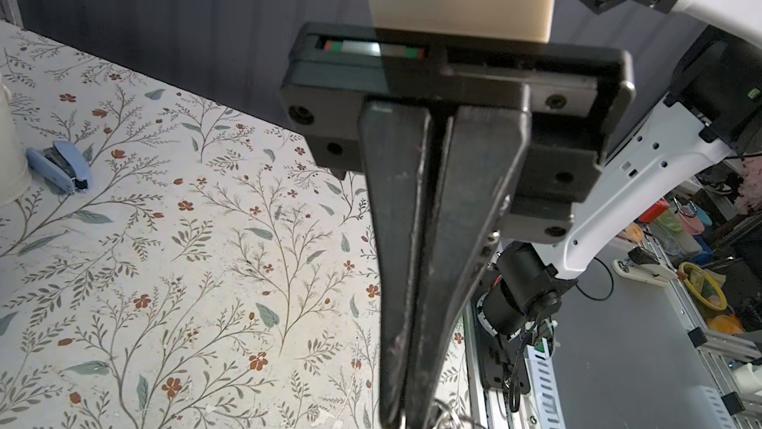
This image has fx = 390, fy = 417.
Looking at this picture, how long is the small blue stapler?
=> Approx. 6.1 cm.
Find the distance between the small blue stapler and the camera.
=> Approx. 42.2 cm.
